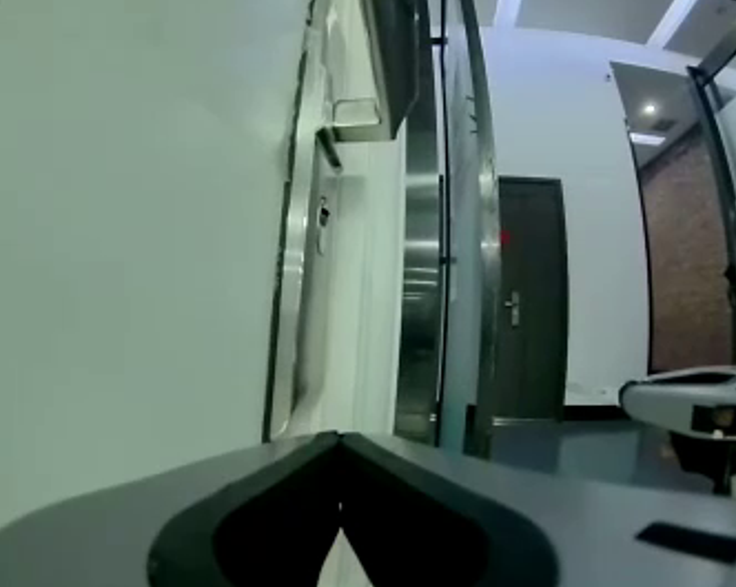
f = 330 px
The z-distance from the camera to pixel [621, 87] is 316.0 cm.
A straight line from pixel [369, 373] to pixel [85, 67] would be 26.2 cm long.
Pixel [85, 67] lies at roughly 5.1 cm from the camera.
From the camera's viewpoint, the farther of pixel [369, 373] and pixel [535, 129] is pixel [535, 129].
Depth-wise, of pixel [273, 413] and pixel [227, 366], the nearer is pixel [227, 366].
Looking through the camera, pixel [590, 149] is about 313.4 cm away.
